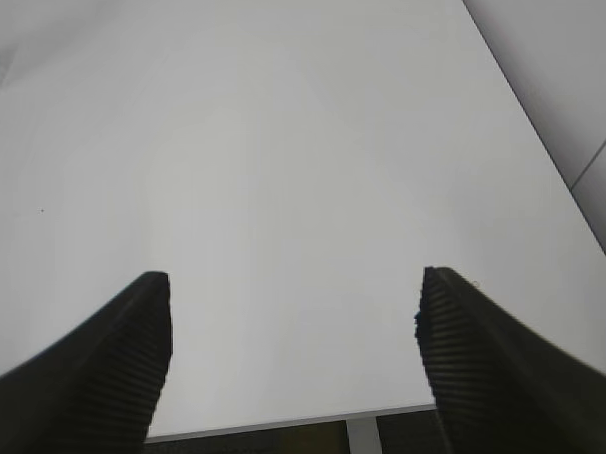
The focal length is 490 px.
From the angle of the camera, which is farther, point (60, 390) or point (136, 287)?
point (136, 287)

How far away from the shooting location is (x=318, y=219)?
1.399ft

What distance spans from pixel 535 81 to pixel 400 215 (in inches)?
9.04

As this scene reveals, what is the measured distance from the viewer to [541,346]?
8.5cm

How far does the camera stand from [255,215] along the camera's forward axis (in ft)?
1.402

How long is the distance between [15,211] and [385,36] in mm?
432

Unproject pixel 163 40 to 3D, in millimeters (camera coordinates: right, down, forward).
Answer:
(-160, -214, 557)

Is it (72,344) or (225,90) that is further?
(225,90)

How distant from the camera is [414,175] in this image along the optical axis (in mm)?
455

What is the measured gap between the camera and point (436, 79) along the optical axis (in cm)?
53.4

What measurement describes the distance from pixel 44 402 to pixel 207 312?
0.311 metres

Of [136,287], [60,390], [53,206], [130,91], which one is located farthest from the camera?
[130,91]

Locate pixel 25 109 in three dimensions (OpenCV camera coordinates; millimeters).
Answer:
(-277, -118, 490)

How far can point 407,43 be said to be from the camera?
1.869 ft

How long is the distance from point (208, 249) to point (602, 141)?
13.92 inches

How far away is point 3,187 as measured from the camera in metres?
0.435

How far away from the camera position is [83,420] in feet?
0.248
